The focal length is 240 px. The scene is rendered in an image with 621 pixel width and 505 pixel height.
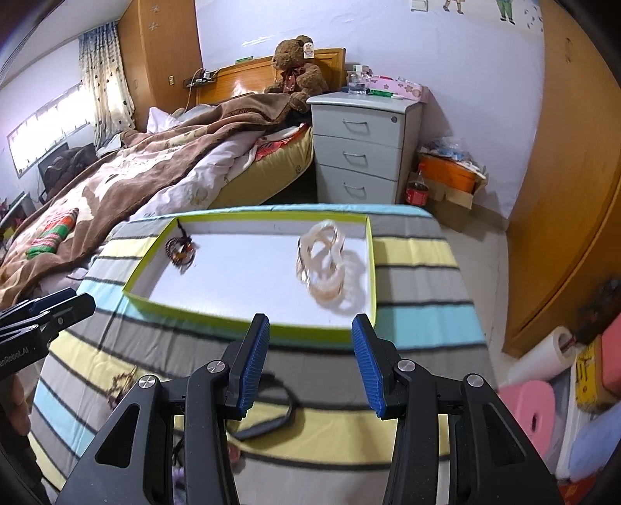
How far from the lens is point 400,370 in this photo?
0.07 m

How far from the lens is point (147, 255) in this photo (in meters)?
0.26

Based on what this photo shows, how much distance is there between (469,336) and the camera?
0.607 ft

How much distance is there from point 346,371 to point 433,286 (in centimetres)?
13.1

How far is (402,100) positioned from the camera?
0.77 m

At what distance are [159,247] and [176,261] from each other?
1.35 inches

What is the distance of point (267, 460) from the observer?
0.429ft

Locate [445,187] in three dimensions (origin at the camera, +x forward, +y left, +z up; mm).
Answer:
(902, -607, 325)

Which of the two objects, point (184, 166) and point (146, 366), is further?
point (184, 166)

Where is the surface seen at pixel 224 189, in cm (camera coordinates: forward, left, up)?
(71.2, 27.3, 22.9)

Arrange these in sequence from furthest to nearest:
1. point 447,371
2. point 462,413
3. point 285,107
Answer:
point 285,107
point 447,371
point 462,413

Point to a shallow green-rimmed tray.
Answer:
[248, 326]

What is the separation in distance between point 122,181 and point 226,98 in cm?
129.7

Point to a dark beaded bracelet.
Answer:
(181, 248)

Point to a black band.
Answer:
[268, 416]

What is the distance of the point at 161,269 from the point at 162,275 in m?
0.01

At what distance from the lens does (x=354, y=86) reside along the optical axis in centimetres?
82.0

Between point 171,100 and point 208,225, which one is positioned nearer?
point 208,225

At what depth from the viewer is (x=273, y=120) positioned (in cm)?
89.4

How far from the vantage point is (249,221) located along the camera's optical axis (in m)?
0.30
